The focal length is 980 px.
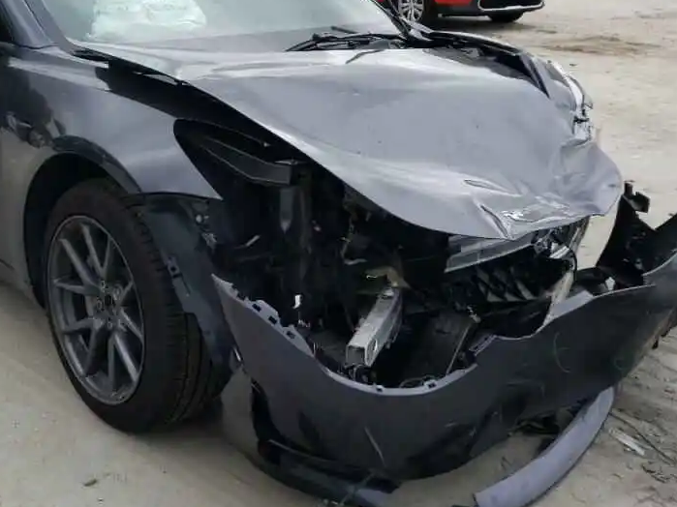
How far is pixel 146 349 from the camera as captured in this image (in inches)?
109

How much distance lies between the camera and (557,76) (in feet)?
11.4

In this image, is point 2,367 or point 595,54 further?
point 595,54

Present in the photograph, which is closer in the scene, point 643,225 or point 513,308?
point 513,308

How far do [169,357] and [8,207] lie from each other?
0.92 meters

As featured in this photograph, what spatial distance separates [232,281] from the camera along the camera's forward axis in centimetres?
259

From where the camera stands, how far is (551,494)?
2916mm

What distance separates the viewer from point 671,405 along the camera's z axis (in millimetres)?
3416

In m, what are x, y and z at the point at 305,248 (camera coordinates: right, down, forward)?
(-0.09, -0.01, 2.56)

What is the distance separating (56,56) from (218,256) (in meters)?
1.00

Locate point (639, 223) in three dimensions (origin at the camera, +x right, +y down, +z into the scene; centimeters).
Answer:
(102, -11, 348)

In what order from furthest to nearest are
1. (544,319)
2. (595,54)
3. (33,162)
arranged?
(595,54), (33,162), (544,319)

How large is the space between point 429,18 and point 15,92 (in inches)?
379

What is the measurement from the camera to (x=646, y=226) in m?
3.51

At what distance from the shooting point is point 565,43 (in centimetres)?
1128

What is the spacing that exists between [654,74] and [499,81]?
6688 mm

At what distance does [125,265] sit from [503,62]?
60.9 inches

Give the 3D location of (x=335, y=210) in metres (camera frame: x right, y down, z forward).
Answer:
(-0.01, -0.11, 2.59)

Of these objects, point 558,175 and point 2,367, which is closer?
point 558,175

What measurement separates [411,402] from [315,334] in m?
0.35

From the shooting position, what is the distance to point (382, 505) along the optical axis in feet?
8.92

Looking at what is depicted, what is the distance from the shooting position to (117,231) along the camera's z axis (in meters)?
2.76

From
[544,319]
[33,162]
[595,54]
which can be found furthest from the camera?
[595,54]
